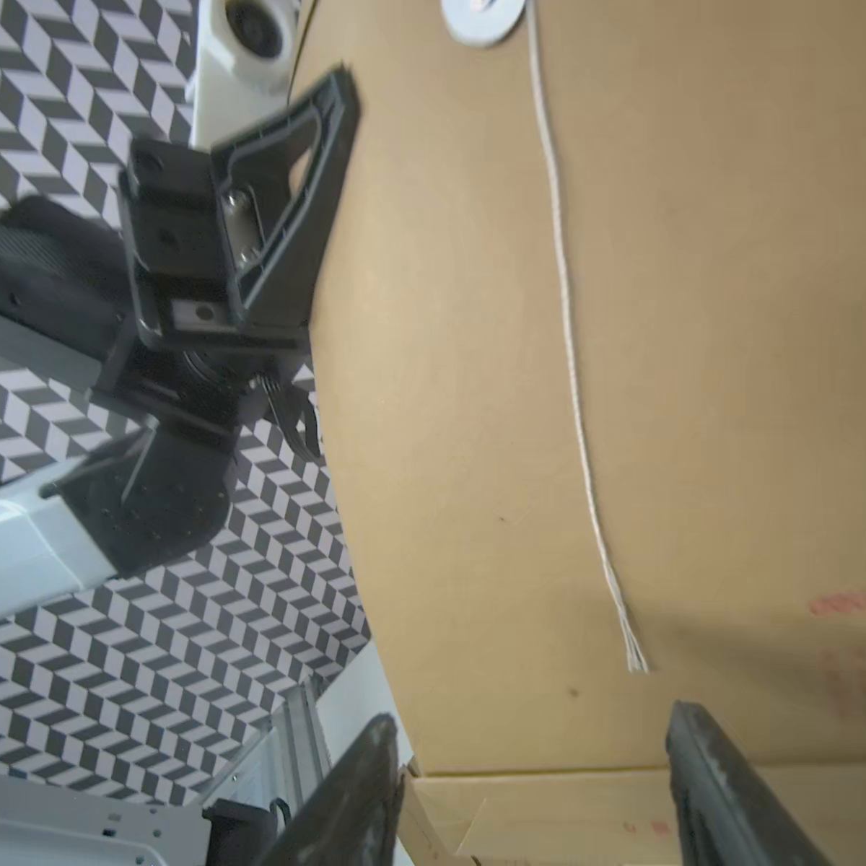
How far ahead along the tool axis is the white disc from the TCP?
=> Approximately 3.5in.
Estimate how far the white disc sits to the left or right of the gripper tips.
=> Should be 0.3in left.
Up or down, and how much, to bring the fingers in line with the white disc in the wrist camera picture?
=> Nudge it 4.8in up.
